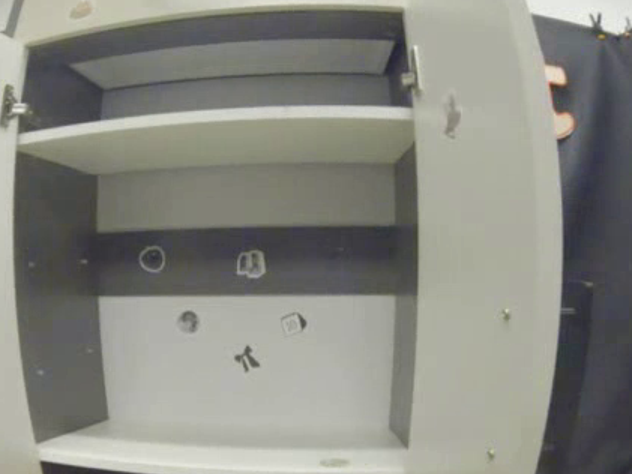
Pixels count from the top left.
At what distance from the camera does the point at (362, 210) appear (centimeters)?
Approximately 79.1 cm.

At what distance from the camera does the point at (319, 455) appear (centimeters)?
Approximately 56.2 cm.

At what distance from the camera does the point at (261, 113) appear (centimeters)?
Approximately 49.9 cm.

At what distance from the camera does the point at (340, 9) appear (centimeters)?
Approximately 50.7 cm.

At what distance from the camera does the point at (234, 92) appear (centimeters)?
Approximately 79.5 cm.

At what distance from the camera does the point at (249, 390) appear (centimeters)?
Approximately 78.9 cm.

